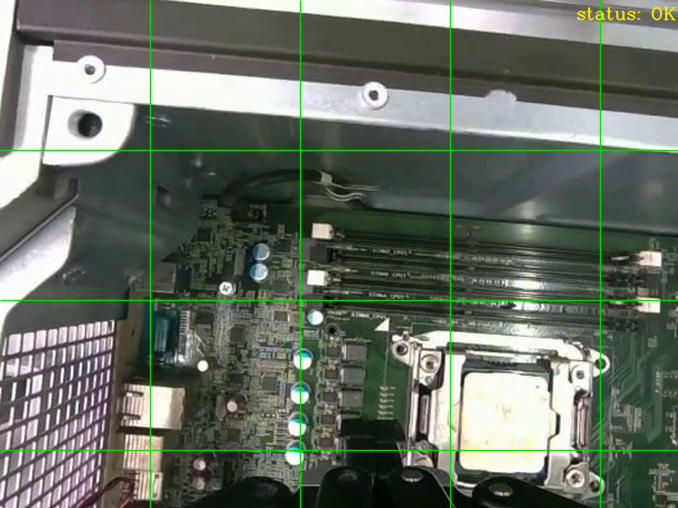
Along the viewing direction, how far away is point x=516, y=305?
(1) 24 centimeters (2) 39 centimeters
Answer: 1
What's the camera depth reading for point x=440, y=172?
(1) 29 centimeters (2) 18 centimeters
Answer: 2
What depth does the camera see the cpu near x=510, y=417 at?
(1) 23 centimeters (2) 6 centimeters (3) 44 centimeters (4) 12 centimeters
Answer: 1
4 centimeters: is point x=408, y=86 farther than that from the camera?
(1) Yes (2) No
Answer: 1
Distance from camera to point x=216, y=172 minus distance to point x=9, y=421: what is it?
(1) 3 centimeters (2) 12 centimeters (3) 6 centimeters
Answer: 3
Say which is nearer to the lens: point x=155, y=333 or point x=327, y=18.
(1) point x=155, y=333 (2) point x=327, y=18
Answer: 2
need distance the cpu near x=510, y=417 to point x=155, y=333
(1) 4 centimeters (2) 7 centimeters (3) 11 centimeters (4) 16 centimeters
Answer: 4
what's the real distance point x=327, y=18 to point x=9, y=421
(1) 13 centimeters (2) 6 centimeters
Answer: 1
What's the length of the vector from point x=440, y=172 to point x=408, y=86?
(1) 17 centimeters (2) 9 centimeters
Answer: 2
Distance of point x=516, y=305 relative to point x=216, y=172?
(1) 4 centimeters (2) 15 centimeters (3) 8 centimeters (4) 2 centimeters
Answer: 2
